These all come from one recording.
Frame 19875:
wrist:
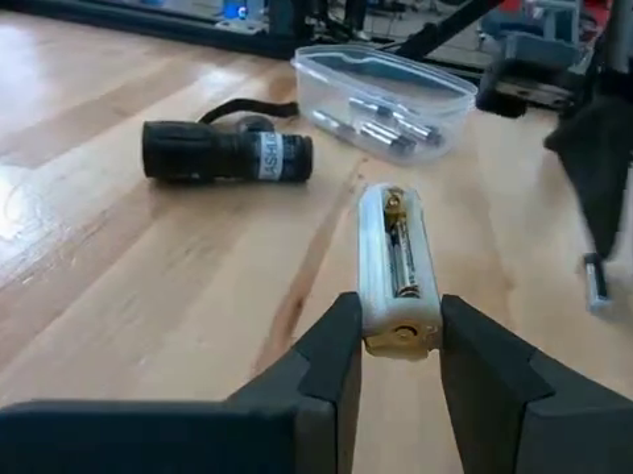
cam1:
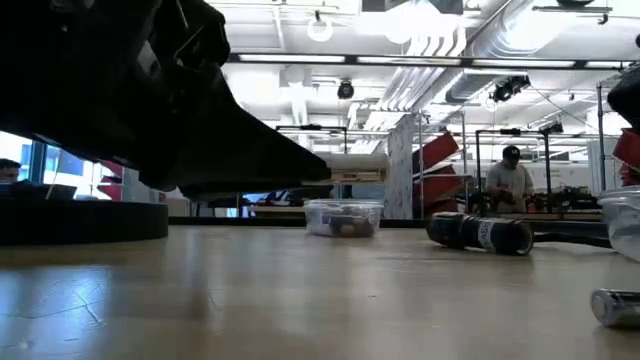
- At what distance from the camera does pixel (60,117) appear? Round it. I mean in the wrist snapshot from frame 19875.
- 32 centimetres
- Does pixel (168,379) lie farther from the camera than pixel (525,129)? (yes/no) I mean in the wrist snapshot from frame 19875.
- No
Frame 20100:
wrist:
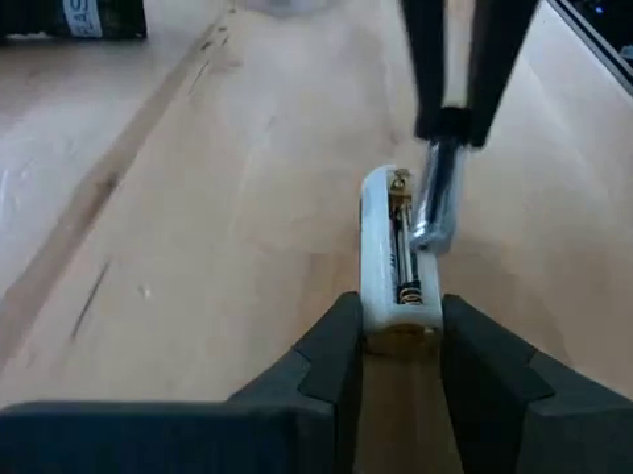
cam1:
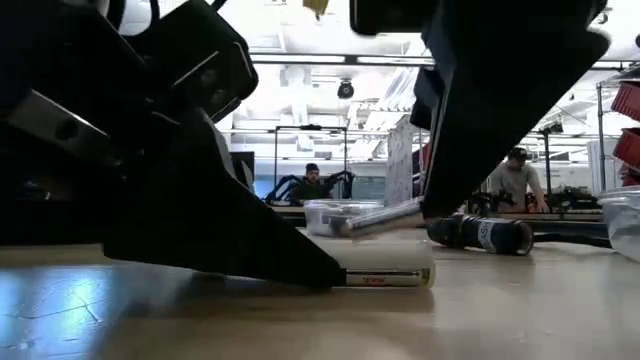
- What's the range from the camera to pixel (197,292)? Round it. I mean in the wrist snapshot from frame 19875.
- 19 centimetres
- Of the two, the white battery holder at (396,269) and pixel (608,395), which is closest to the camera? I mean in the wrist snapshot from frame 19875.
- Pixel (608,395)
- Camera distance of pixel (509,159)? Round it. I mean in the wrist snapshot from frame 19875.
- 35 centimetres
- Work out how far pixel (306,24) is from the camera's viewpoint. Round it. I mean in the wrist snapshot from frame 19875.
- 51 centimetres
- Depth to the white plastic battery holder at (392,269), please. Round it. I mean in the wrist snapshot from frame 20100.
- 10 centimetres
